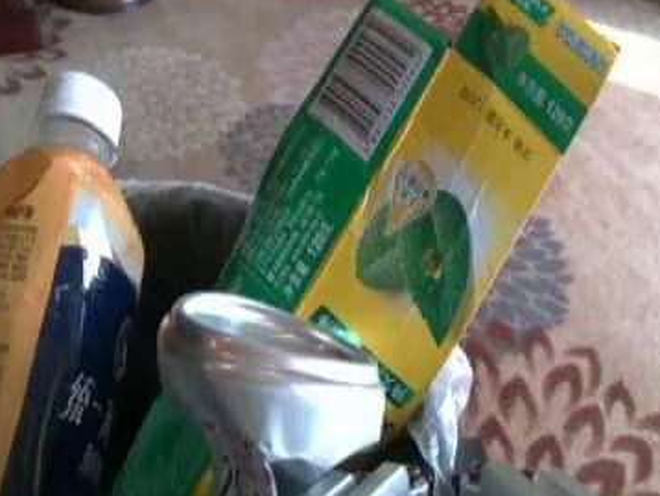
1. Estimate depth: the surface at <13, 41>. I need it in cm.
roughly 121.0 centimetres
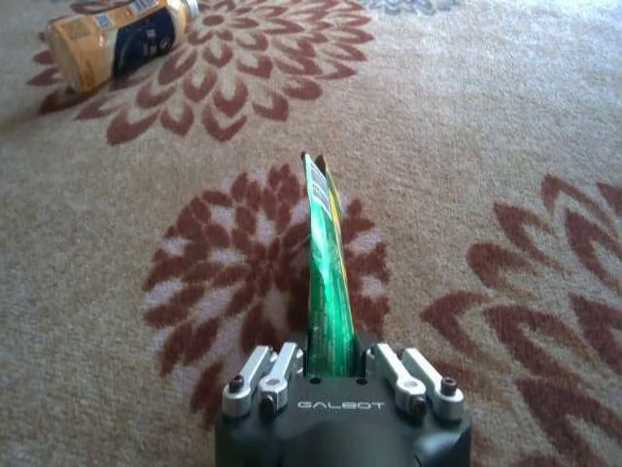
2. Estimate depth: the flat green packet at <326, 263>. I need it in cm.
roughly 20.6 centimetres
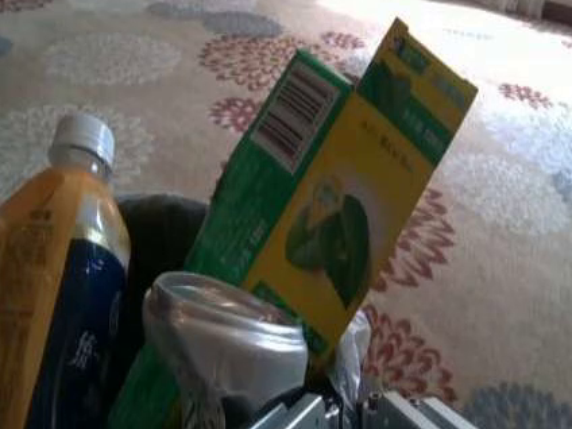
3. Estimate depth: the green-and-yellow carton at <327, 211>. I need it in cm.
roughly 16.3 centimetres
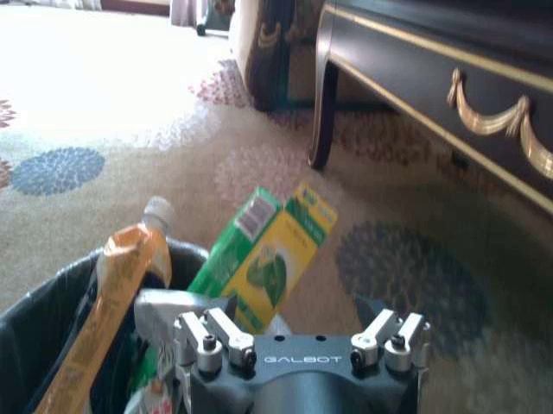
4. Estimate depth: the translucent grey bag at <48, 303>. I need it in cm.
roughly 24.1 centimetres
